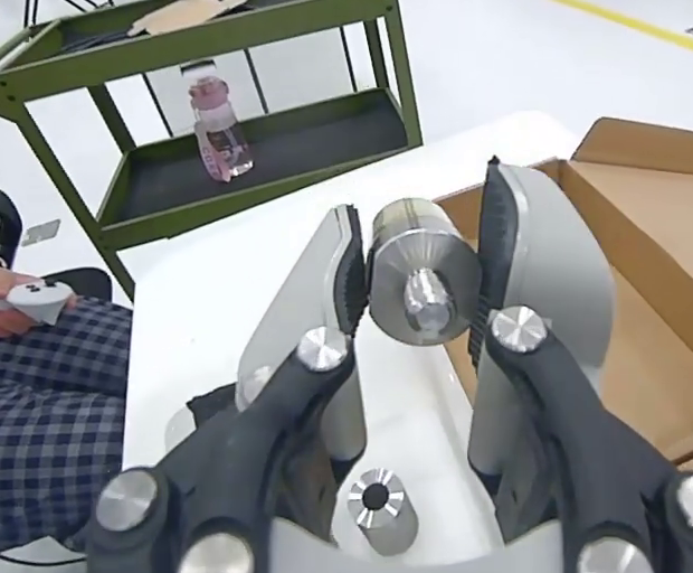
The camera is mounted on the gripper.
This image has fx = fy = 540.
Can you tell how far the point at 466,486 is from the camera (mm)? 405
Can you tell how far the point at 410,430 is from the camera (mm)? 449
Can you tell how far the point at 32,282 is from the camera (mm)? 734
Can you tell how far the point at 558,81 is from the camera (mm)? 1993
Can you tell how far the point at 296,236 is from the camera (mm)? 675
